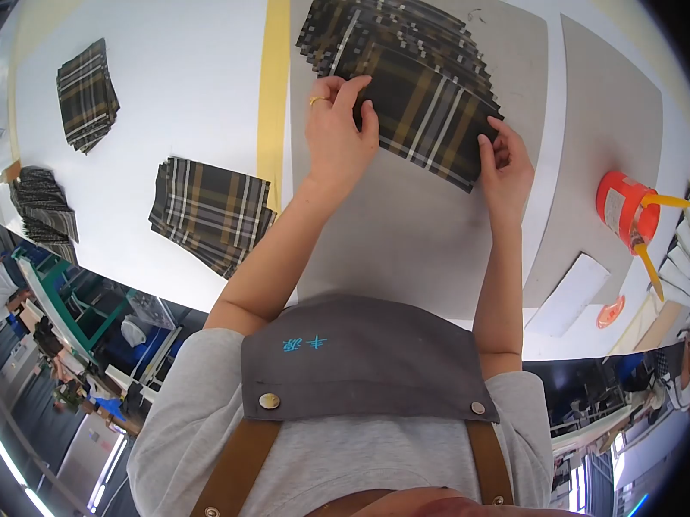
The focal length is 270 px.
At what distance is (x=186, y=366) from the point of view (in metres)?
0.199

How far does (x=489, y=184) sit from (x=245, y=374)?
1.091 ft

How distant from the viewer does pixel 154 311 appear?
104.5cm

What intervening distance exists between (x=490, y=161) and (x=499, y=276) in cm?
15.2

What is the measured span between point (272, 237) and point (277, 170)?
122 millimetres

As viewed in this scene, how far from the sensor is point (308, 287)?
470 mm

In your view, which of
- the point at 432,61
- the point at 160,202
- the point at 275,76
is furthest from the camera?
the point at 160,202

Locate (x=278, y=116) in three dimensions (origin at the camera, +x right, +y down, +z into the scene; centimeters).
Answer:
(-8.5, -19.0, 31.1)

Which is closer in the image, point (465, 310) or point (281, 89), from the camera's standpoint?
point (281, 89)

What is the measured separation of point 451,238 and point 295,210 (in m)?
0.245

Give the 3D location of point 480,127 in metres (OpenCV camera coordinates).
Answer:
(0.185, -0.171, 0.290)

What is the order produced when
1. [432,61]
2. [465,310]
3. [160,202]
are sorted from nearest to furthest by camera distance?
[432,61], [160,202], [465,310]

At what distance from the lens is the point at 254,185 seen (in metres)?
0.372

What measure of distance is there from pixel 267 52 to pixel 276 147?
5.51 inches

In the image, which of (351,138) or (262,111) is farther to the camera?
(262,111)

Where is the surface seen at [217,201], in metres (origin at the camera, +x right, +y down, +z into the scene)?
(-0.203, -0.091, 0.384)

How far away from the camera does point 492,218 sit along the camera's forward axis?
0.306 metres

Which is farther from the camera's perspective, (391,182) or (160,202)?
(160,202)

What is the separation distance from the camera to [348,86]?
242 mm

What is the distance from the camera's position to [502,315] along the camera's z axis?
12.53 inches

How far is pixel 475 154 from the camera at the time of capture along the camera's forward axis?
1.011ft

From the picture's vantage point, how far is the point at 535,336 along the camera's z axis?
0.489 metres

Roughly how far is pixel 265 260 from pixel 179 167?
248 millimetres
